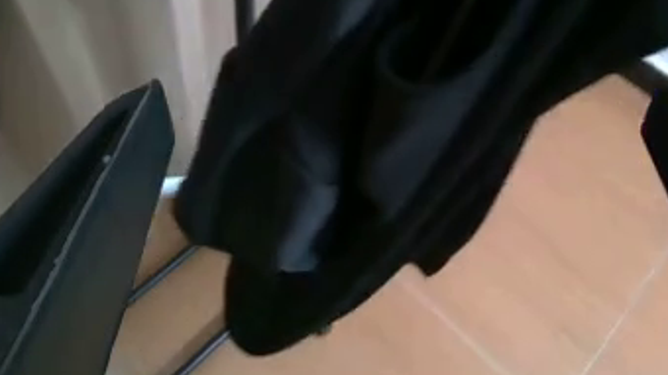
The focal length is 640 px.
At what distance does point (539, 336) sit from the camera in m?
1.171

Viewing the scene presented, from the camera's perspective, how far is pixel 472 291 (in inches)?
47.41

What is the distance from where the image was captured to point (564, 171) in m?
1.360

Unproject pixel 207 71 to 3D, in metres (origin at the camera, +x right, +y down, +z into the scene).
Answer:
(-0.206, -0.192, 1.044)

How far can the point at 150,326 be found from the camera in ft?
3.691

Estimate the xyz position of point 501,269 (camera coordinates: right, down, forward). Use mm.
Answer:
(326, 157, 1233)

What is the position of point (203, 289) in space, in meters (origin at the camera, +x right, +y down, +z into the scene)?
(-0.229, 0.179, 1.165)

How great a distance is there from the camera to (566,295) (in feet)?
3.995

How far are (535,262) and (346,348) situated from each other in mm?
409

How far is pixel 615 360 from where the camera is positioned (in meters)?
1.160

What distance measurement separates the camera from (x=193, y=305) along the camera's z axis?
3.773 feet

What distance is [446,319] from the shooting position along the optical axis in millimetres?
1174

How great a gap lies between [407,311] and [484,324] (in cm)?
14.2

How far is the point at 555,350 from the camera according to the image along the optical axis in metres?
1.160
